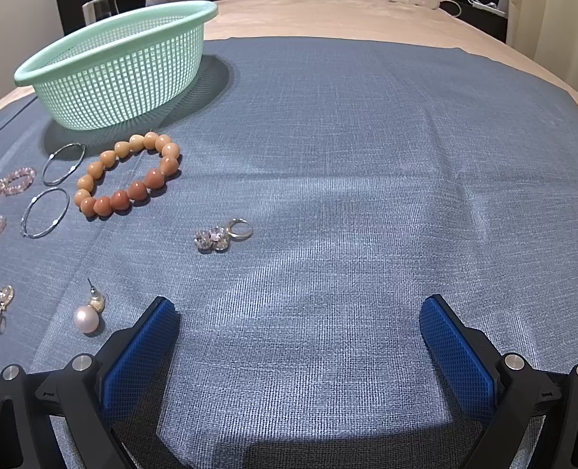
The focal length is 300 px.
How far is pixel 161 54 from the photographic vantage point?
17.5 cm

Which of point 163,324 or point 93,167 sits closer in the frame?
point 163,324

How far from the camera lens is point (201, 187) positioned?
0.152 metres

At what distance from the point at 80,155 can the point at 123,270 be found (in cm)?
13.2

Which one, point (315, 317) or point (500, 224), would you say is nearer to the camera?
point (315, 317)

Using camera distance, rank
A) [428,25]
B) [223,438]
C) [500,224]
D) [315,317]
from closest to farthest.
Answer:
1. [223,438]
2. [315,317]
3. [500,224]
4. [428,25]

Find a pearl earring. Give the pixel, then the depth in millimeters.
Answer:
[87, 315], 99 millimeters

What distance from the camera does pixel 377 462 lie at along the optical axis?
2.74 inches

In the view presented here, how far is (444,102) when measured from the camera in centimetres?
21.2

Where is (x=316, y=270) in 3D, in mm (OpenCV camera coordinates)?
(11, 14, 118)

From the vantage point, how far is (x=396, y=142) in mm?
172

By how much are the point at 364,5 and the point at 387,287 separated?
2.860 feet

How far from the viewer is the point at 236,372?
92mm

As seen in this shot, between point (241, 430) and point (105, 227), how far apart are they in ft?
0.394

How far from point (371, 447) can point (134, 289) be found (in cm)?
10.8

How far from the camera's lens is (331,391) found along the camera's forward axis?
0.285 feet

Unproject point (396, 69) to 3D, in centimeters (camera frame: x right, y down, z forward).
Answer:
(11.1, -16.8, 25.7)

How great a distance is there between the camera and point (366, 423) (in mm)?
79

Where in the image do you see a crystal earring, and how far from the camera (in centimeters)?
[220, 235], 13.0 centimeters
